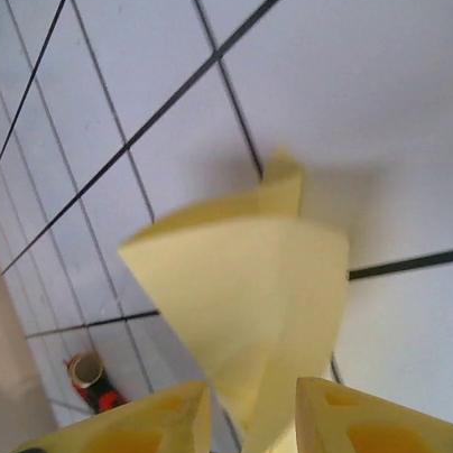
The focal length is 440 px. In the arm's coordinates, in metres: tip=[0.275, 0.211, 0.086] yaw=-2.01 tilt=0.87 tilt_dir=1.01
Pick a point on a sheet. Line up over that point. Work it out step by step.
Sheet: pixel (242, 280)
Spot straight below the gripper: (432, 289)
Gap right in the picture ≈ -0.062 m
Gap up in the picture ≈ -0.010 m (measured parallel to the ground, though from here the point appears above the landing spot)
Picture right, in the arm's axes = (cos(yaw), sin(yaw)) = (cos(-2.01), sin(-2.01)) = (-0.425, -0.905)
Picture up, in the arm's axes = (-sin(yaw), cos(yaw)) = (0.905, -0.425)
Move = gap right * picture right + gap up * picture up = -0.062 * (-0.425, -0.905) + (-0.010) * (0.905, -0.425) = (0.017, 0.060) m
Goal = tip + move = (0.275, 0.211) + (0.017, 0.060) = (0.292, 0.271) m
Length of the move = sqrt(0.017^2 + 0.060^2) = 0.062 m
Lined up before moving (within 0.02 m)? 0.062 >= 0.02, so no
